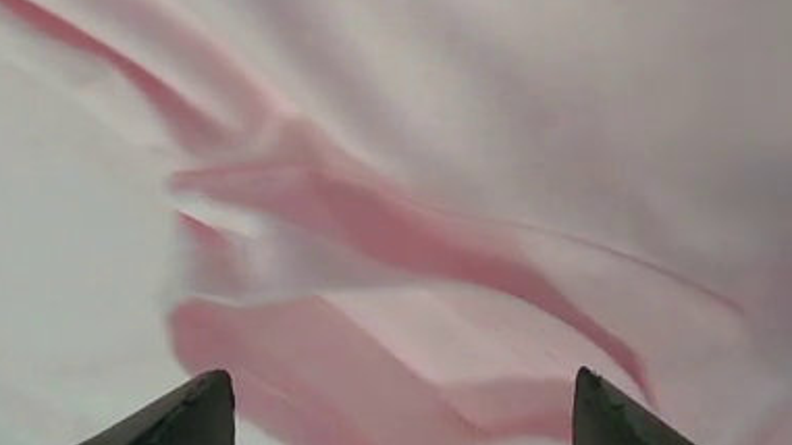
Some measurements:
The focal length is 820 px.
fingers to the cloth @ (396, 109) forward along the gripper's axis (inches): 3.5
